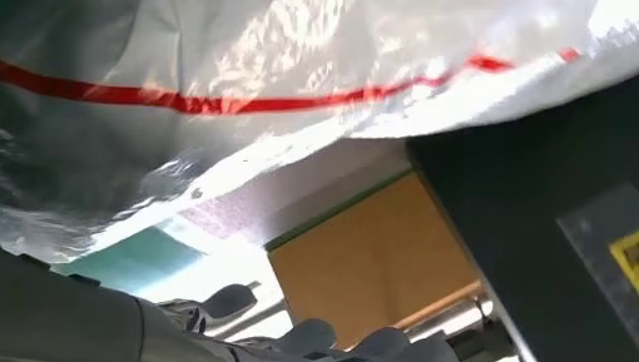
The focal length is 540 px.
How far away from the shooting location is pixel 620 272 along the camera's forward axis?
1.010 feet

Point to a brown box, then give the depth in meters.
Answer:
(377, 259), 0.507 meters

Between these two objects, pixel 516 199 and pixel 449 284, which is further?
pixel 449 284

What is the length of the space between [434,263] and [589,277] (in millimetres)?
188

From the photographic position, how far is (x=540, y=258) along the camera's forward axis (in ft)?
1.059

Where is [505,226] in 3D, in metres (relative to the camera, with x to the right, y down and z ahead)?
(0.116, 0.028, 0.336)

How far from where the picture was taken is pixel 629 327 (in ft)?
0.971

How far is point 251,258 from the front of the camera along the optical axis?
0.541 m

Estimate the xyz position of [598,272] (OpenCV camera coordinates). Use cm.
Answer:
(16.1, 5.3, 31.1)

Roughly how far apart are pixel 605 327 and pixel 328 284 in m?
0.264

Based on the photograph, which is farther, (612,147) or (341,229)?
(341,229)

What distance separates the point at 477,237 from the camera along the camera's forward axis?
0.338 meters

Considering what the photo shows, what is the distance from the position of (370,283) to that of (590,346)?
0.230 metres

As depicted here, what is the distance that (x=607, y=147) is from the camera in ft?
1.106

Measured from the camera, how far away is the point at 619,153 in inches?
13.14

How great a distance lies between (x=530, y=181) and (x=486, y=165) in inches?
1.13

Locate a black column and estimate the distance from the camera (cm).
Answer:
(609, 311), 30.2 cm

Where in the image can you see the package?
(346, 10)

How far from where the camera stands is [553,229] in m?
0.327
